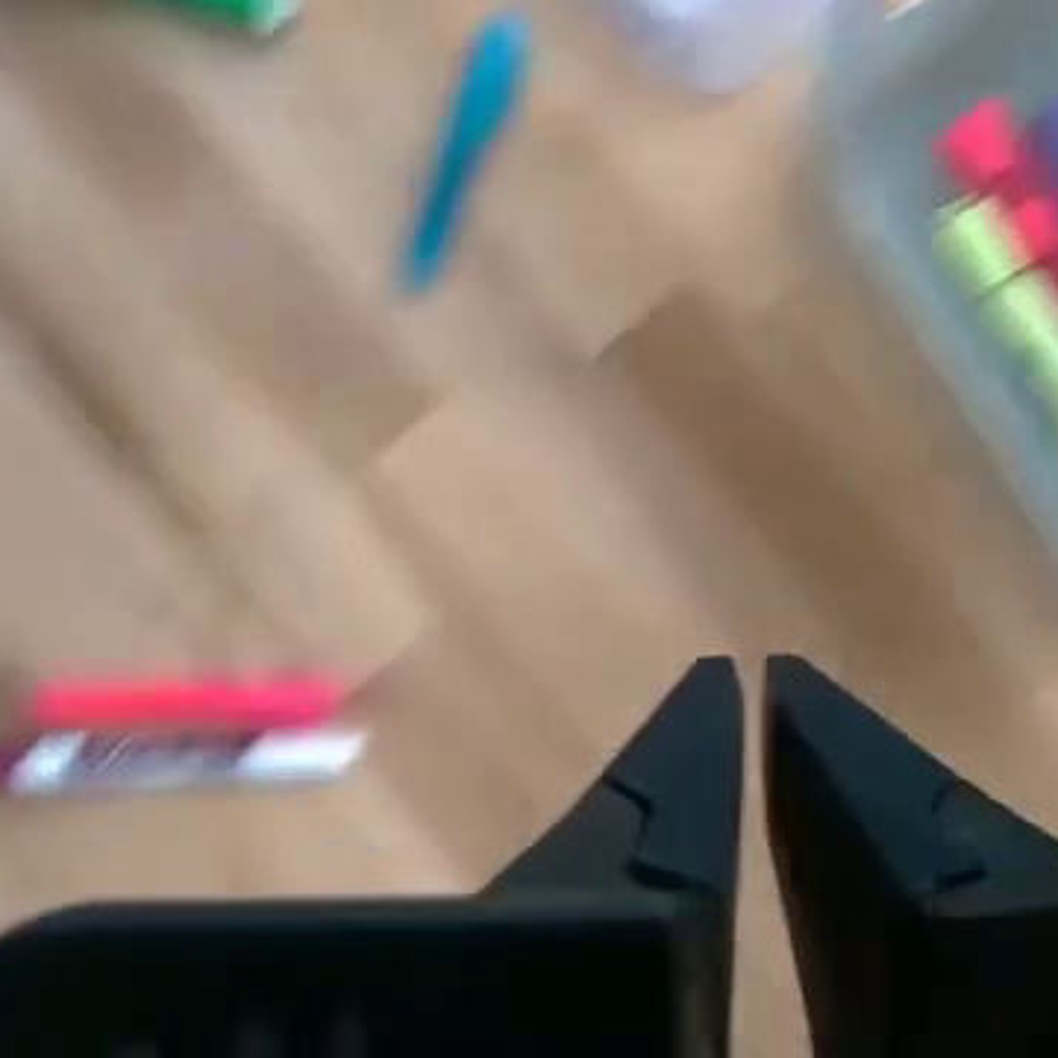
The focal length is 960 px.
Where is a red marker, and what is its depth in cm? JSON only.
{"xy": [136, 703], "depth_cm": 27.2}
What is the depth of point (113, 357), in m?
0.281
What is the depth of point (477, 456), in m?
0.284
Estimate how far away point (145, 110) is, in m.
0.288
